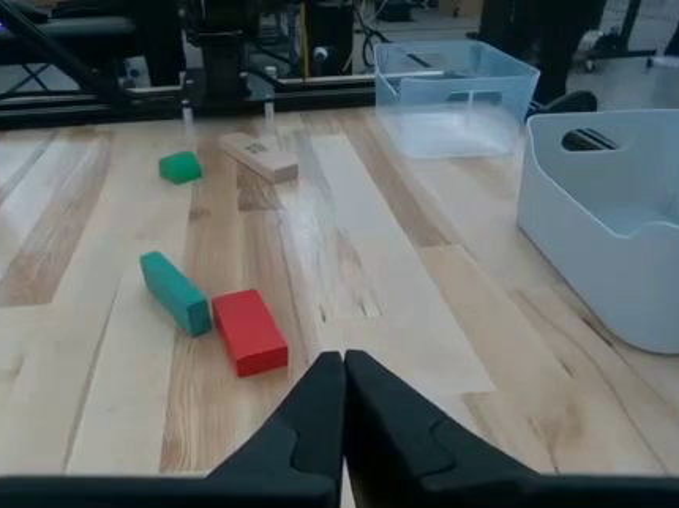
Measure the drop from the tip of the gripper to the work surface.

128 mm

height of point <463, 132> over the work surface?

29 mm

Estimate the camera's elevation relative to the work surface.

206 mm

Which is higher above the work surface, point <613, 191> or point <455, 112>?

Point <455, 112>

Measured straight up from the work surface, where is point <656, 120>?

78 mm

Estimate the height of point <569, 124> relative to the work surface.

77 mm

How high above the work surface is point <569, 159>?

49 mm

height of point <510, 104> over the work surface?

55 mm

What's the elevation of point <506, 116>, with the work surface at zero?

43 mm

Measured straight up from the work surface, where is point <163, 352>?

0 mm

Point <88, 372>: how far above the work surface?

0 mm

